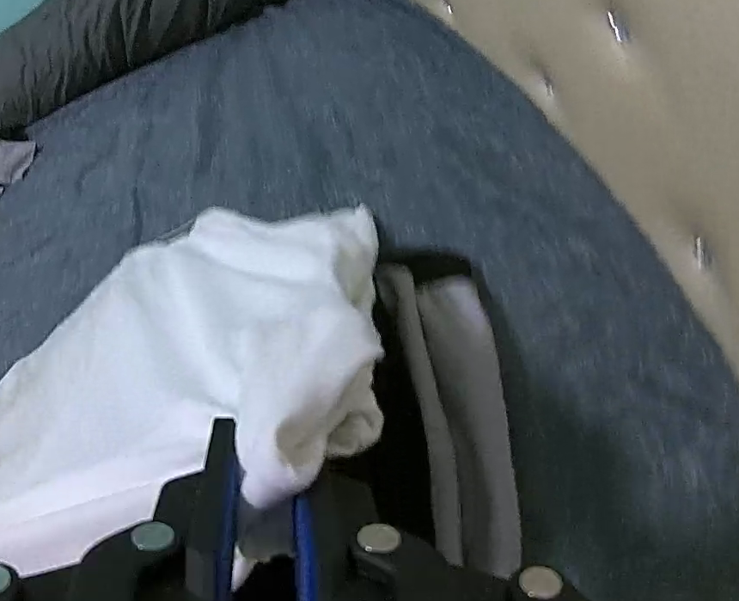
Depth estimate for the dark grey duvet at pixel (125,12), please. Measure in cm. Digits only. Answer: 64.3
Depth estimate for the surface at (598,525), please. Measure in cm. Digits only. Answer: 22.9
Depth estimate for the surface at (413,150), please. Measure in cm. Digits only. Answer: 43.0
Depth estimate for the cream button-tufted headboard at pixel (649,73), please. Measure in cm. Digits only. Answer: 23.6
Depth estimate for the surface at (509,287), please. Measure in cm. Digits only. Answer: 32.2
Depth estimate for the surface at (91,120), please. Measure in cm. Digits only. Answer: 69.4
